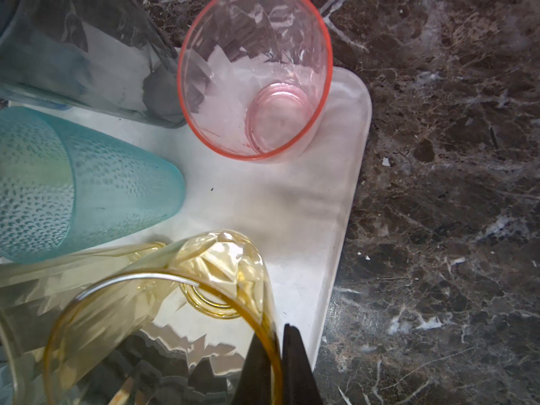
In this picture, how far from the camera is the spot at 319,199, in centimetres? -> 20.2 cm
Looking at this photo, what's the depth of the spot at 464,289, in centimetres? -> 18.3 cm
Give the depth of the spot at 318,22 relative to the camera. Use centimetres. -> 11.1 cm
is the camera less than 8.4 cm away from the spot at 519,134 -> no
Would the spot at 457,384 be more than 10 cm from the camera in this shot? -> yes
